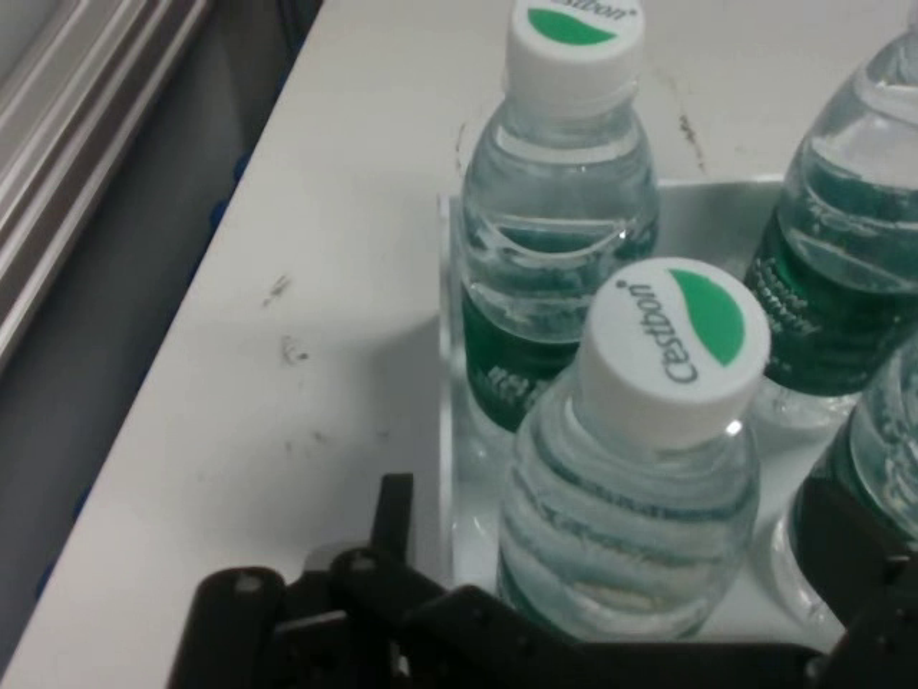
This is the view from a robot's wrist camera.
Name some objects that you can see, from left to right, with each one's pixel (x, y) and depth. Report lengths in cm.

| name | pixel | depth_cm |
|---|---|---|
| clear plastic water bottle | [560, 194] | 22.9 |
| clear plastic water bottle | [630, 498] | 17.2 |
| white plastic tray | [720, 224] | 34.2 |
| clear plastic water bottle | [834, 273] | 26.9 |
| clear plastic water bottle | [874, 457] | 22.9 |

